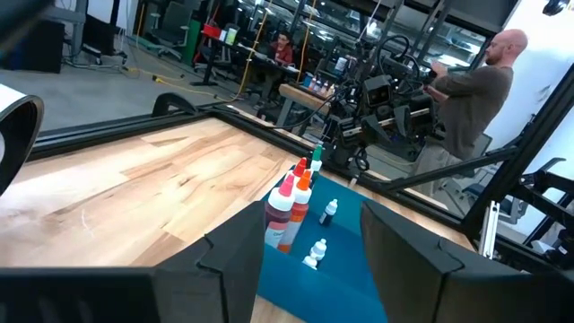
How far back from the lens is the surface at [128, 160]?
44.7 centimeters

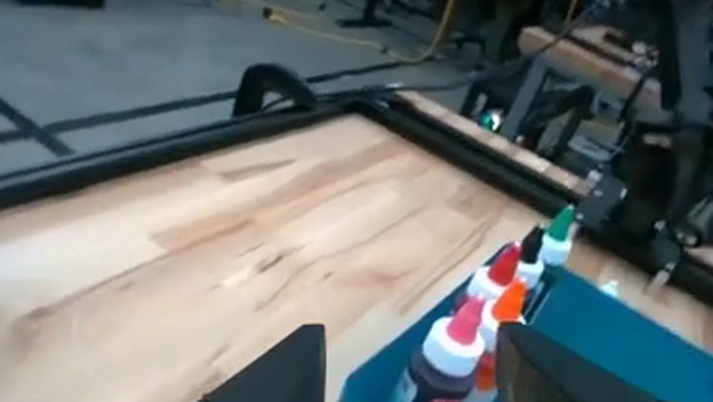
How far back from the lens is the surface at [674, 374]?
42.9 centimeters

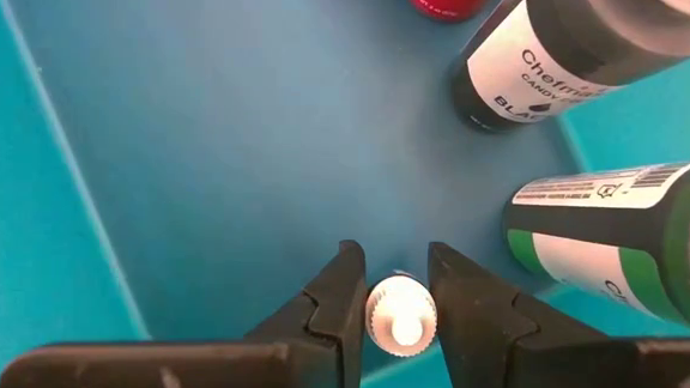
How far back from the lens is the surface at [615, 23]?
6.5 centimeters

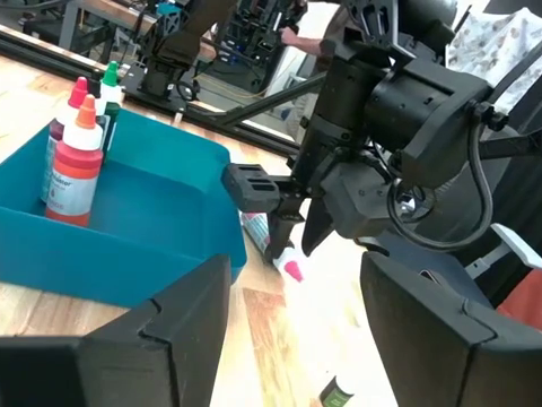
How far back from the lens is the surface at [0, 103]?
46.1 centimeters

